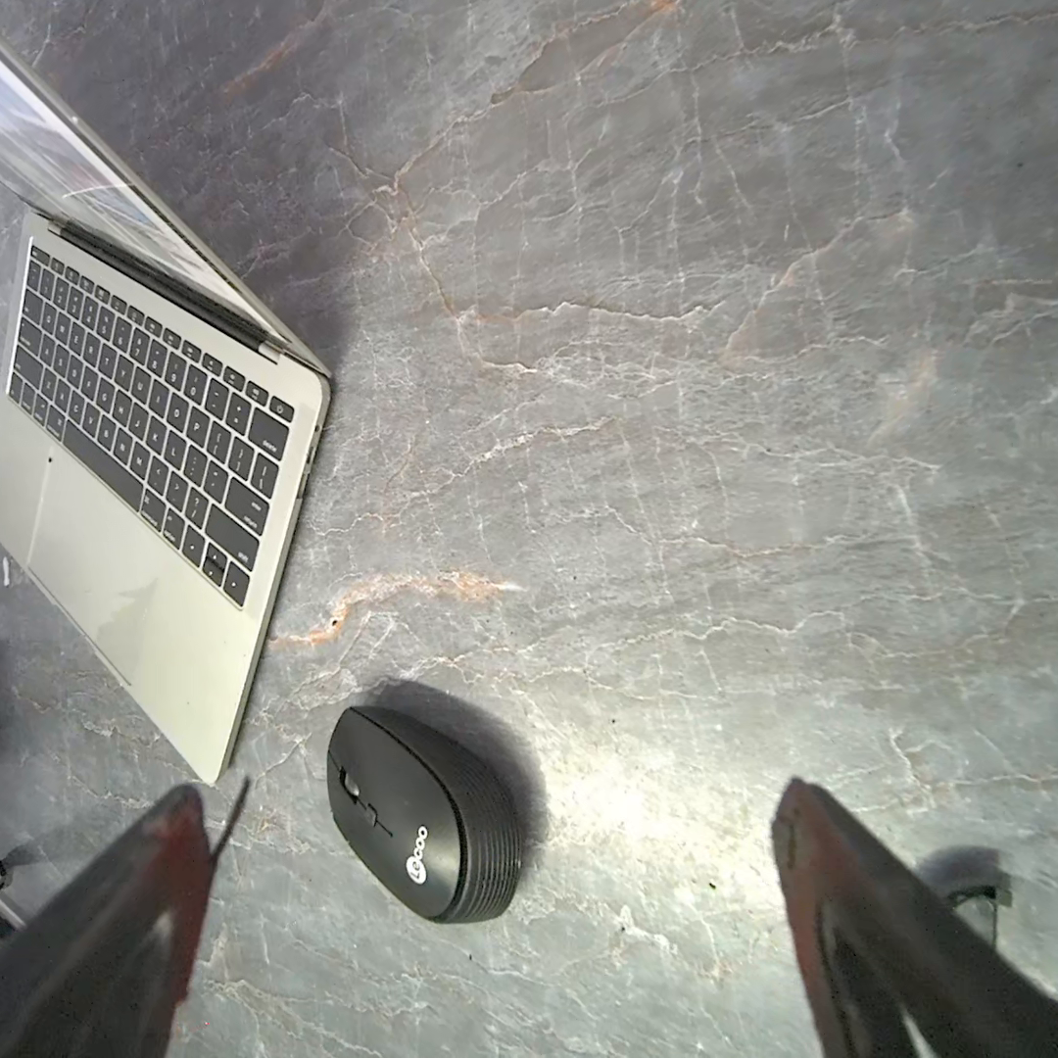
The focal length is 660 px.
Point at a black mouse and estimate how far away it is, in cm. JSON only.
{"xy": [421, 806], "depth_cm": 24.6}
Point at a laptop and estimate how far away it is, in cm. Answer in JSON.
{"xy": [161, 403], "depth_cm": 36.7}
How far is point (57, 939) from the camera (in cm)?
6.5
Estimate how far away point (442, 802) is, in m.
0.243
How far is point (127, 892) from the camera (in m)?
0.072
